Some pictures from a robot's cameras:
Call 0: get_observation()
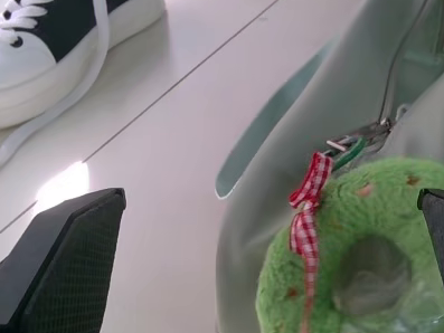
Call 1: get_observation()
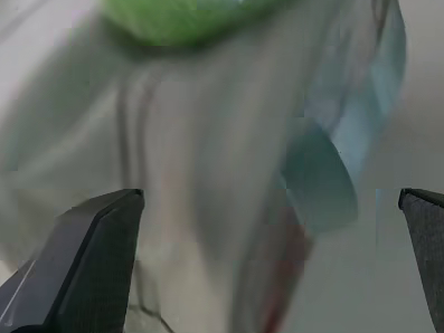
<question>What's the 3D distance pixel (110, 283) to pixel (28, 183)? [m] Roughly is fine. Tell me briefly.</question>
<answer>roughly 0.05 m</answer>
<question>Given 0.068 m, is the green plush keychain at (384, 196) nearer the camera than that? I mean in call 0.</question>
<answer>No</answer>
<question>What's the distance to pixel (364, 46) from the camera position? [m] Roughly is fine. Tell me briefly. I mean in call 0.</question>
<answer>About 0.21 m.</answer>
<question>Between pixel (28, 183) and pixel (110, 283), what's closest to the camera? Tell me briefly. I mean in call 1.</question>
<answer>Should be pixel (110, 283).</answer>
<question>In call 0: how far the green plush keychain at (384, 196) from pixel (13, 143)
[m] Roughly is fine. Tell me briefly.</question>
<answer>Looks like 0.34 m.</answer>
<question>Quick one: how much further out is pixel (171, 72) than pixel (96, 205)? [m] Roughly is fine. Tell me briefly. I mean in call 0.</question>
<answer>0.35 m.</answer>
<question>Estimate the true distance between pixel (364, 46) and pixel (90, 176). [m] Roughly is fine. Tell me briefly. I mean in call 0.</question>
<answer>Straight line: 0.23 m.</answer>
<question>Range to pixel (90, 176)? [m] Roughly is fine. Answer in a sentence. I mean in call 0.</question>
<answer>That's 0.35 m.</answer>
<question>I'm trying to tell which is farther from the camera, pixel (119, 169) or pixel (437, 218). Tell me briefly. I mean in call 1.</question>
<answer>Pixel (119, 169), I'd say.</answer>
